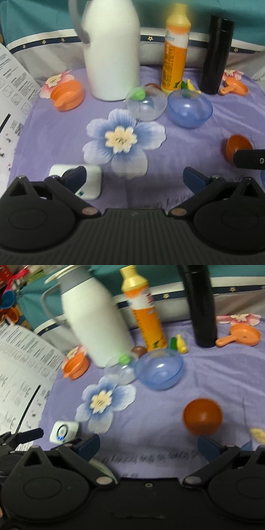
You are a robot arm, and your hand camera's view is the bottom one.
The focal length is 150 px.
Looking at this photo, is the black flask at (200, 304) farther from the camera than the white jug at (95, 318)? nope
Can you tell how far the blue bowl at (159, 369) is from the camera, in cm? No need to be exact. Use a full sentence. The distance between the camera and the blue bowl at (159, 369) comes out to 36 cm.
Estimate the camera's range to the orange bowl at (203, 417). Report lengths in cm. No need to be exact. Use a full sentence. The distance between the lens and the orange bowl at (203, 417) is 24 cm.
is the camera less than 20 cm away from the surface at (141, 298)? nope
